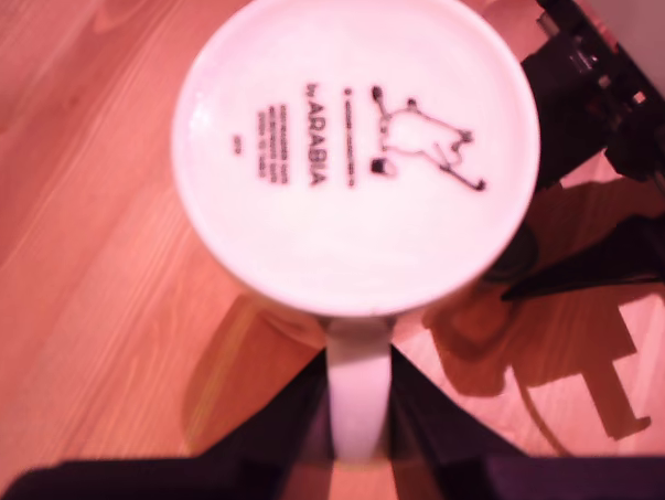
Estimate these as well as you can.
Question: What's the camera's distance to the spot at pixel 64,25?
Answer: From the look of it, the spot at pixel 64,25 is 13.2 in from the camera.

Question: How far into the scene is the spot at pixel 663,27, counting from the camera?
Answer: Looking through the camera, the spot at pixel 663,27 is about 4.5 in away.

Question: Which of these is closer to the viewer: the spot at pixel 531,288 or the spot at pixel 491,240?
Answer: In the comparison between the spot at pixel 531,288 and the spot at pixel 491,240, the closer to the camera is the spot at pixel 491,240.

Question: What depth would a depth sensor at the camera report for the spot at pixel 635,486?
Answer: The distance between the lens and the spot at pixel 635,486 is 2.1 in.

Question: Would you say the spot at pixel 264,28 lies more than 2 in from where the camera is? (Y/N)
Answer: Y.

